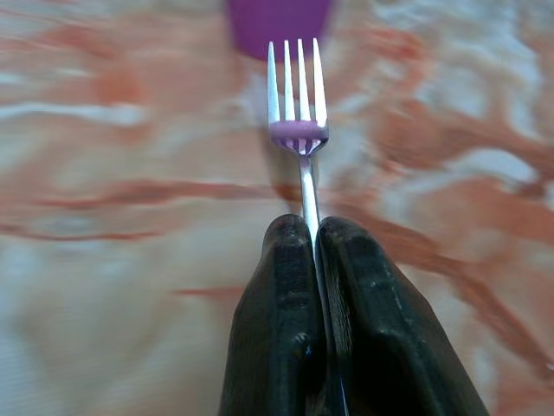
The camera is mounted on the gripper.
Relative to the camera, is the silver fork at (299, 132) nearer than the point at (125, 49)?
Yes.
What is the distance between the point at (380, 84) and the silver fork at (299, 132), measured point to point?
6.9 cm.
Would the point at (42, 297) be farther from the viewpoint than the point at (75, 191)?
No.
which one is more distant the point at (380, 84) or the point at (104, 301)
The point at (380, 84).
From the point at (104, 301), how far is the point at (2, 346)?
2.8 cm.
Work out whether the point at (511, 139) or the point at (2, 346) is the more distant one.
The point at (511, 139).
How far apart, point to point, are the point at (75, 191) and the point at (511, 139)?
18.9 cm.
